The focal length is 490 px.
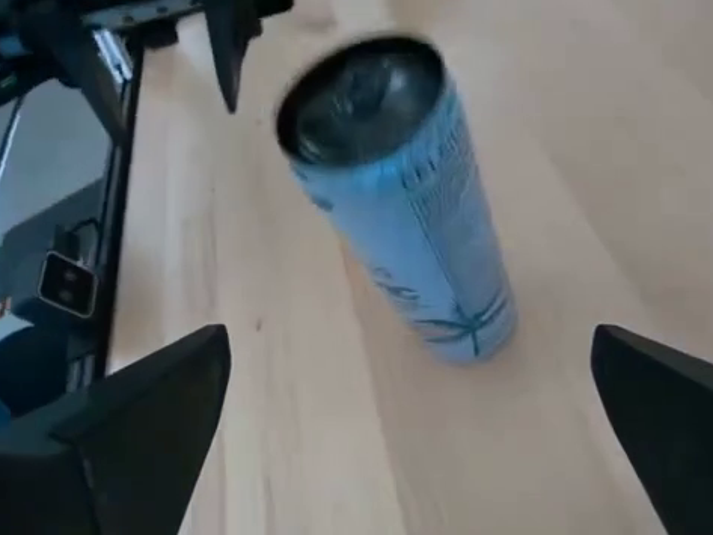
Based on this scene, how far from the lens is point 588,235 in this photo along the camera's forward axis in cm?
26.4

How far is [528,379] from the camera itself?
9.43 inches

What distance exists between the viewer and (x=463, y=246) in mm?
182

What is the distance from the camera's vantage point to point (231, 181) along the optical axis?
418mm

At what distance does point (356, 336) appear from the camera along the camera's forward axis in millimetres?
291

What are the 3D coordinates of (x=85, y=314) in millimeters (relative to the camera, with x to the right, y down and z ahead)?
(-200, 34, 366)

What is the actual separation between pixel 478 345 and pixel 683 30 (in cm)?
25.5

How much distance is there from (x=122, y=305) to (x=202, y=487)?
175 mm

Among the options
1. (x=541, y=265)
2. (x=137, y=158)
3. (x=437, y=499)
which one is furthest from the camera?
(x=137, y=158)

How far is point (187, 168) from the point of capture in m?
0.46

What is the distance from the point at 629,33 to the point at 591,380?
0.804ft

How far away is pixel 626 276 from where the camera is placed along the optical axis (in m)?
0.24

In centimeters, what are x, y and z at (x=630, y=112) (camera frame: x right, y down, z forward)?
(16.8, -9.5, 29.2)

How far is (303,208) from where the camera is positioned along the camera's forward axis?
0.36 m

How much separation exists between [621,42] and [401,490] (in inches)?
12.45

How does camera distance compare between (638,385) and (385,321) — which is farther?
(385,321)

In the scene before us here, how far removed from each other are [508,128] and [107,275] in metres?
0.33

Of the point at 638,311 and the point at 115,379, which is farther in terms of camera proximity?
the point at 638,311

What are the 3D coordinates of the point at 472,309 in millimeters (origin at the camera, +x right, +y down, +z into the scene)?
(51, 18, 211)

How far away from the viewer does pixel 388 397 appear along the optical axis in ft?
0.87

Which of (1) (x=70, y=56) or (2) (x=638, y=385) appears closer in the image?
(2) (x=638, y=385)

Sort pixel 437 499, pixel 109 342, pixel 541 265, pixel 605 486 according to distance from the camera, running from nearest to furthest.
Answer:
pixel 605 486
pixel 437 499
pixel 541 265
pixel 109 342

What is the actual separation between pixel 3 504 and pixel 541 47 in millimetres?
392
